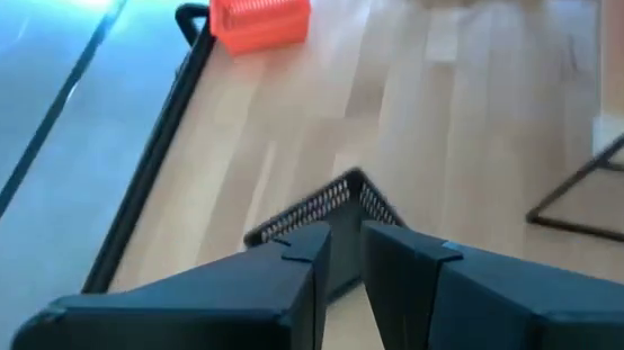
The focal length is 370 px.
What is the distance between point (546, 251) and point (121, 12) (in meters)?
2.23

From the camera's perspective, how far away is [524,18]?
22.56 inches

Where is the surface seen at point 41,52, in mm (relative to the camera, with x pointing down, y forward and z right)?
(-639, 1869, -1412)

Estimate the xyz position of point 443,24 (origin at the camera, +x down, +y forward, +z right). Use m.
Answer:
(-0.243, 0.587, 0.211)

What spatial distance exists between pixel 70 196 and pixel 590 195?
1.68 meters

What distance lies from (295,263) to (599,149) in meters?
0.36

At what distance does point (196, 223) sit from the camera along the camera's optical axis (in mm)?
483

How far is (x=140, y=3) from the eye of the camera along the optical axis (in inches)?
77.60

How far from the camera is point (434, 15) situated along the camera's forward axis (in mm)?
598

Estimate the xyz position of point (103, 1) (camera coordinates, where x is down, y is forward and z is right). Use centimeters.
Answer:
(-96.8, 201.1, -116.8)

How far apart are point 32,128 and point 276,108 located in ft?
5.44

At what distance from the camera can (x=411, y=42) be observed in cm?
57.8

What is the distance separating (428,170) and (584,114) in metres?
0.23

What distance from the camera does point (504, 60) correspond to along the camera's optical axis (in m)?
0.54

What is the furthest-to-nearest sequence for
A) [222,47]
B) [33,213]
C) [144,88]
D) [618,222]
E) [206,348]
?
[144,88] → [33,213] → [222,47] → [618,222] → [206,348]

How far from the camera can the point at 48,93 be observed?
5.693ft

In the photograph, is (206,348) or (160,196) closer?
(206,348)

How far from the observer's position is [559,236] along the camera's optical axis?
1.381ft

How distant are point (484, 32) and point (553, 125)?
187mm

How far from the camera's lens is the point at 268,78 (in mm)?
580

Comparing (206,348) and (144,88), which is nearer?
(206,348)

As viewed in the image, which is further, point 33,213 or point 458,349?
point 33,213

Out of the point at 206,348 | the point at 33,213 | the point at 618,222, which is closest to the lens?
the point at 206,348
